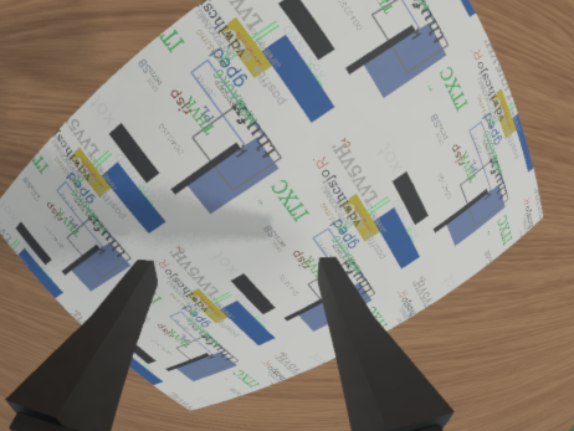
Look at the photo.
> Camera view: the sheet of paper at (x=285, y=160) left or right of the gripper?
right
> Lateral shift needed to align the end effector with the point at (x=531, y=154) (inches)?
6.6 inches right
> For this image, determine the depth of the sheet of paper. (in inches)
about 5.8 inches
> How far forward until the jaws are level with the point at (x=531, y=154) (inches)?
about 1.2 inches
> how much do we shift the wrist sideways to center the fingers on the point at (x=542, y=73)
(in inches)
6.7 inches right
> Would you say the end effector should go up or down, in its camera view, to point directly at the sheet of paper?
up
